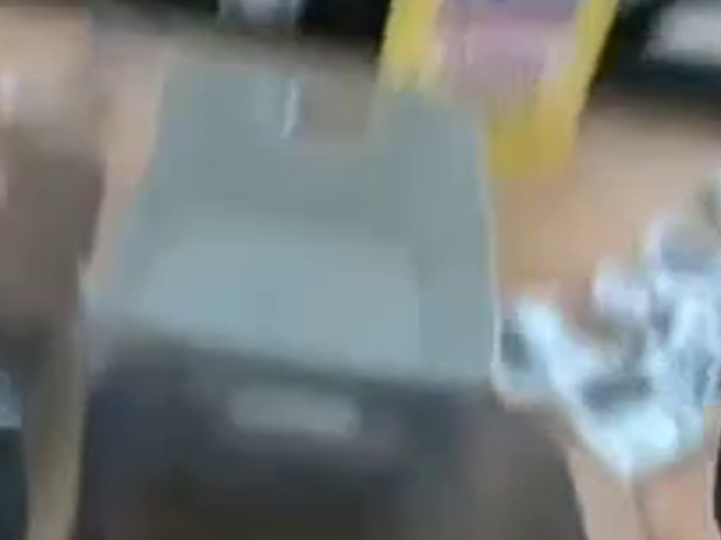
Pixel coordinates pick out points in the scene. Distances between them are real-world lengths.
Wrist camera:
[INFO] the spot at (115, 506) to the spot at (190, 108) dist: 19.7 centimeters.
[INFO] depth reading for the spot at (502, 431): 34.9 centimeters.
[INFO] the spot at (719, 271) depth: 58.8 centimeters.
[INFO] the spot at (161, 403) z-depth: 35.1 centimeters.
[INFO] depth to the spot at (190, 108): 50.7 centimeters.
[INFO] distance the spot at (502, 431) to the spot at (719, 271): 27.8 centimeters.
